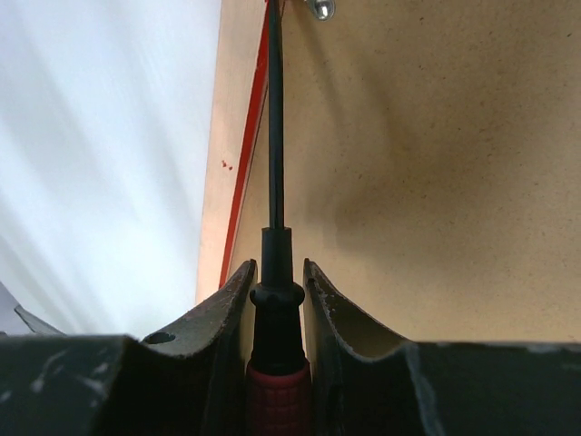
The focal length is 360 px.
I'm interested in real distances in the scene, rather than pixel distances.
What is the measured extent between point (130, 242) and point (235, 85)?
0.187m

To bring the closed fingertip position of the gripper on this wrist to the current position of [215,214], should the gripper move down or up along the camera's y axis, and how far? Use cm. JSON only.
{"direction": "up", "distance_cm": 2.3}

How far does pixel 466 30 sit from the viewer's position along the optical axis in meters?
0.092

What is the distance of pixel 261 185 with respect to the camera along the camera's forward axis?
16.0 cm

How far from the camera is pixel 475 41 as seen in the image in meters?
0.092

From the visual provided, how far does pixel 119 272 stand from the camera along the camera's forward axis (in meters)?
0.322

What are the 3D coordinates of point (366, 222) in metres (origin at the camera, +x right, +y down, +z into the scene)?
(0.031, 0.001, 0.144)

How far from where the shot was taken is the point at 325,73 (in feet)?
0.385

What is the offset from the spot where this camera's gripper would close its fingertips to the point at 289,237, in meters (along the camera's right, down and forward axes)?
(0.003, -0.015, -0.030)

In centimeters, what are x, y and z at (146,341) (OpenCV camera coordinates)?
(-3.0, 2.5, 7.3)

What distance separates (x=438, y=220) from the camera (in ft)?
0.419

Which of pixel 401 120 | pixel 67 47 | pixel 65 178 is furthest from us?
pixel 65 178

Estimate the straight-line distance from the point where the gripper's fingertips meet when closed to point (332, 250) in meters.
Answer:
0.028

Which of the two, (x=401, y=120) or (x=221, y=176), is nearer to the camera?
(x=401, y=120)

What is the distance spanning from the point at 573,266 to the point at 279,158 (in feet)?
0.333

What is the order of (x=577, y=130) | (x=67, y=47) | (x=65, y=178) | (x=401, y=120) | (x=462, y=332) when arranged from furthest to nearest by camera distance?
(x=65, y=178) → (x=67, y=47) → (x=462, y=332) → (x=401, y=120) → (x=577, y=130)

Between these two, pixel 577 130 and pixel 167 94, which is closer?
pixel 577 130

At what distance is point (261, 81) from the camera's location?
0.127m

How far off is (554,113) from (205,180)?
5.70 inches

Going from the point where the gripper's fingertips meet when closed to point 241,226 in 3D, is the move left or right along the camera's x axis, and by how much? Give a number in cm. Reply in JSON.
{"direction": "left", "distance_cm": 2.1}

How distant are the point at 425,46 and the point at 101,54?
149 millimetres

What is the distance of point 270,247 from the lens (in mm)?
116

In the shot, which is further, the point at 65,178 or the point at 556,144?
the point at 65,178

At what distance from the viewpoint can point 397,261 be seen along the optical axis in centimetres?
14.8

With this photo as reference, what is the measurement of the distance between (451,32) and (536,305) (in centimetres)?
9.9

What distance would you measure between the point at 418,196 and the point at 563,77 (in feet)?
0.171

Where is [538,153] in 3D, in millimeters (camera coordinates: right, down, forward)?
(70, -19, 100)
